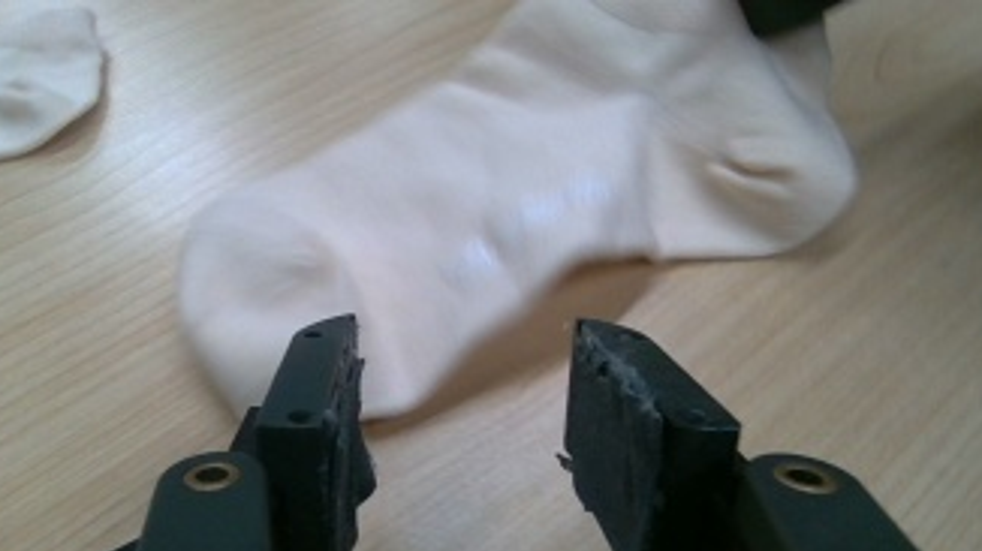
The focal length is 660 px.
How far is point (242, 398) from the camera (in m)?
0.137
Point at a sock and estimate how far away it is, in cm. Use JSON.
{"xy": [625, 136], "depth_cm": 16.9}
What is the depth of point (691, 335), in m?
0.152
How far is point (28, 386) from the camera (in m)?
0.150
